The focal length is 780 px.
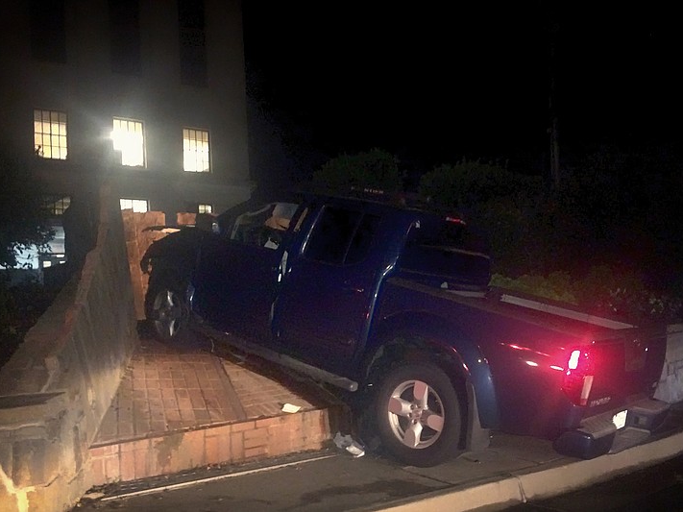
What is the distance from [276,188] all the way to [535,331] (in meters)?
3.24

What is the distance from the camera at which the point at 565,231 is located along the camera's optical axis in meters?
11.8

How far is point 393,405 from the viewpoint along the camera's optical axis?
6.27 meters

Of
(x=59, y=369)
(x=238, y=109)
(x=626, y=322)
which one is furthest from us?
(x=238, y=109)

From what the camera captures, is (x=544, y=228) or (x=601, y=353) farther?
(x=544, y=228)

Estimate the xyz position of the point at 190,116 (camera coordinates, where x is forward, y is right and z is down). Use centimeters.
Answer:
(2260, -438, -404)

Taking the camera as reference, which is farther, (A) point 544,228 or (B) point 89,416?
(A) point 544,228

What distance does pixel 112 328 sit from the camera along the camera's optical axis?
7160mm

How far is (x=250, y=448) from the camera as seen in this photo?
635 cm

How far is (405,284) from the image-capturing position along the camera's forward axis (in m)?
6.32

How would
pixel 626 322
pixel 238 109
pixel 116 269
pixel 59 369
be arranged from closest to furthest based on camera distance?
pixel 59 369 → pixel 626 322 → pixel 116 269 → pixel 238 109

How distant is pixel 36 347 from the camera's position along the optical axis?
565 cm

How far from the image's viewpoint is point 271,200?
761cm

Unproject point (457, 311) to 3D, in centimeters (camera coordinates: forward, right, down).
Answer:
(595, 89, 43)

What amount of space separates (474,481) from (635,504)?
120 cm

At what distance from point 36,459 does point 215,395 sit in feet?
7.90

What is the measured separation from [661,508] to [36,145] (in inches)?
724

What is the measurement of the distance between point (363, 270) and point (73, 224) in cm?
716

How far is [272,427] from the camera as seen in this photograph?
6.50m

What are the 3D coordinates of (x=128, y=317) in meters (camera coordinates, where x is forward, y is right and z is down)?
(8.33, -2.28, 0.66)

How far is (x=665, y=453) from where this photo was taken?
23.6ft

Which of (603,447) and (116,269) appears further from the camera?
(116,269)

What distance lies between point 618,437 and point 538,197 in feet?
23.4
